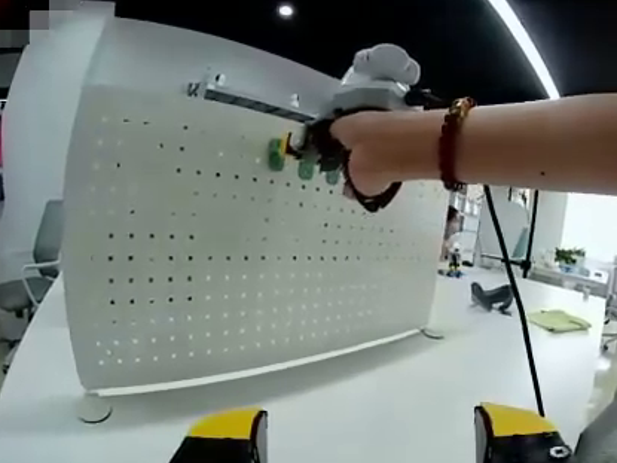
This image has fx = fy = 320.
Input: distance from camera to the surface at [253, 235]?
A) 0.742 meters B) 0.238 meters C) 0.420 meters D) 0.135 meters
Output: C
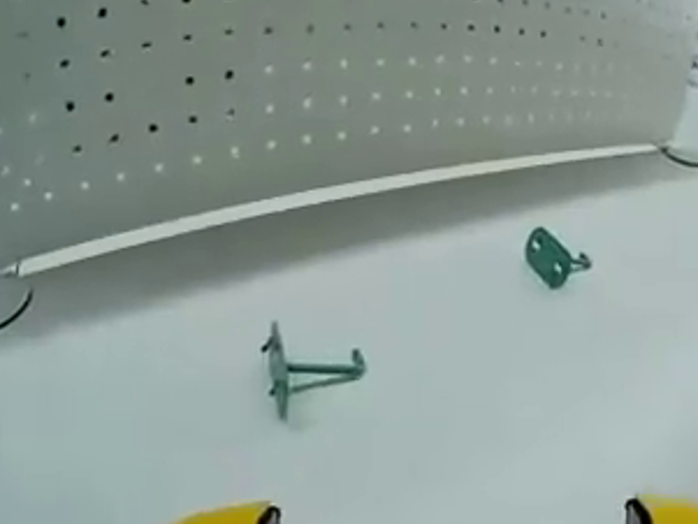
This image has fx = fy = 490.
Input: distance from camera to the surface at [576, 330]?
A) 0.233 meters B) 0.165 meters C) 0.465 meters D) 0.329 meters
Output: A
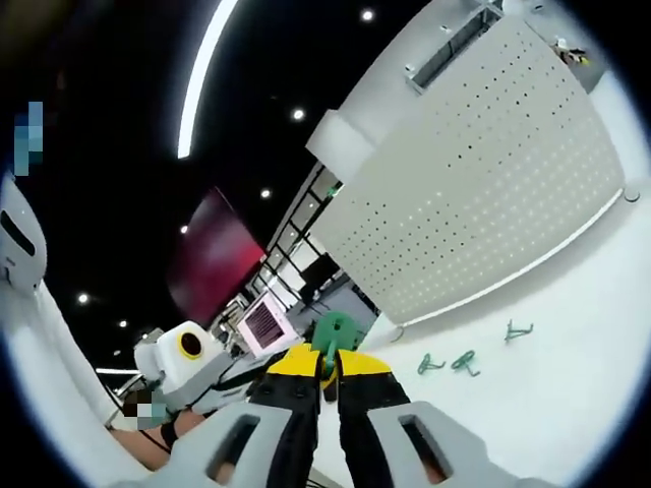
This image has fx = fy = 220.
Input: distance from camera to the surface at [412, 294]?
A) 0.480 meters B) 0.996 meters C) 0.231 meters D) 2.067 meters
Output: A
